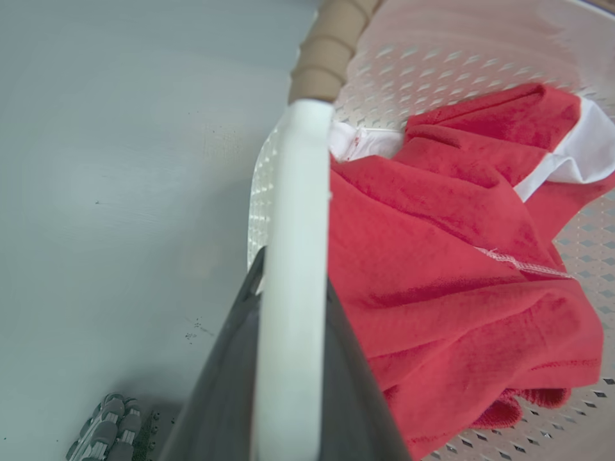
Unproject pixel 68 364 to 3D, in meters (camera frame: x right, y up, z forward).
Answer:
(-0.259, -0.146, 0.307)

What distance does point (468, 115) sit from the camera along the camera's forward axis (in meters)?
0.190

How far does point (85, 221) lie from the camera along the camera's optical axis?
310 millimetres

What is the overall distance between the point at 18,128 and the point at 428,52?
0.372 metres

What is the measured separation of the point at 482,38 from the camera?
0.140 metres

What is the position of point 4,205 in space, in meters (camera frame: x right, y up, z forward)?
(-0.304, 0.026, 0.283)

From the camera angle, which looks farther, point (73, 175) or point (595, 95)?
point (73, 175)

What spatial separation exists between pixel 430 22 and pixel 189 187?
0.282 meters

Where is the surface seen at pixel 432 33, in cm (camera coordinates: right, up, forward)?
(5.2, 8.2, 13.4)

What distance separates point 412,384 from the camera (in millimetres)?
143

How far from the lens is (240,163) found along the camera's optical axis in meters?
0.362

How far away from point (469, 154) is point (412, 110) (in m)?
0.044

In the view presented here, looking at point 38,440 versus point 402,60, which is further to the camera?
point 38,440

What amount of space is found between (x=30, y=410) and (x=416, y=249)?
1.383ft

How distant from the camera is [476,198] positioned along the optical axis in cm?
16.3

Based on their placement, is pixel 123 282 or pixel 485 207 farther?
pixel 123 282

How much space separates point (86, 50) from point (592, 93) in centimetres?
42.0

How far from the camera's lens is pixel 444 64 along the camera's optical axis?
15.6 cm

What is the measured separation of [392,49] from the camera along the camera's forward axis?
0.460 feet

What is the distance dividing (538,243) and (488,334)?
64mm

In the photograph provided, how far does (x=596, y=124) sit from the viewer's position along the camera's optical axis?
0.186m
